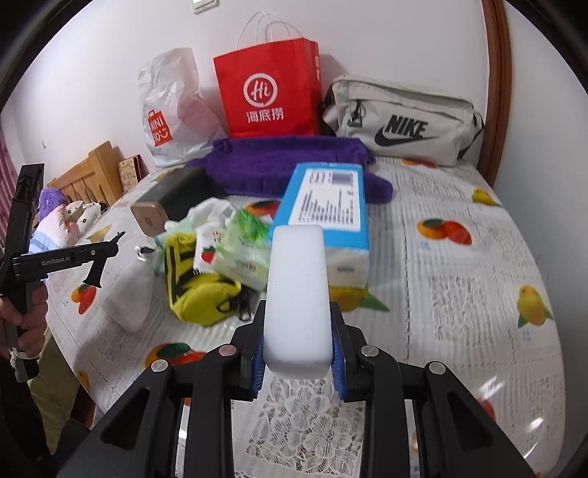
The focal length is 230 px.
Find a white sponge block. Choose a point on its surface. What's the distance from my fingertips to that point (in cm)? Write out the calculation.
Where the fingertips would meet: pixel (300, 312), depth ≈ 12.9 cm
White sponge block: pixel (297, 325), depth ≈ 8.7 cm
Ahead = object depth - fingertip depth = 8.7 - 12.9 = -4.2 cm
Right of the fingertips ≈ -0.2 cm
Down from the fingertips ≈ -0.6 cm
Distance = √(ahead² + right² + down²) = √((-4.2)² + (-0.2)² + (-0.6)²) = 4.2 cm
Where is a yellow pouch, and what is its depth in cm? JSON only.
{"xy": [203, 299], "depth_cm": 17.9}
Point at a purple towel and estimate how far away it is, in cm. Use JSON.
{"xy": [252, 166], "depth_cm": 43.7}
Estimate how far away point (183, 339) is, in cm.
18.5
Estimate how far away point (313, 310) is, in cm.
9.1
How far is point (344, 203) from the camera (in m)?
0.214
